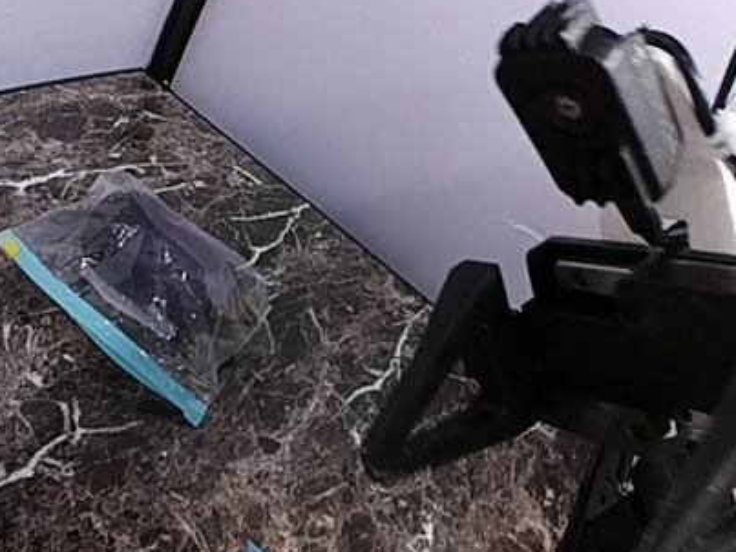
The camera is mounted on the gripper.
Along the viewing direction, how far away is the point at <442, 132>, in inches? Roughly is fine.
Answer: 27 in
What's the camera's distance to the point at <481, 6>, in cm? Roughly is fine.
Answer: 61 cm
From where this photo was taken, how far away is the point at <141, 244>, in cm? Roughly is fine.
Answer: 42 cm
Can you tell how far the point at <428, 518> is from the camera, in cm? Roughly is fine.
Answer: 45 cm
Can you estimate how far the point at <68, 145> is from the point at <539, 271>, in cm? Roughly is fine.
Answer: 52 cm
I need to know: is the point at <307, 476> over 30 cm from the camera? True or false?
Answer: true
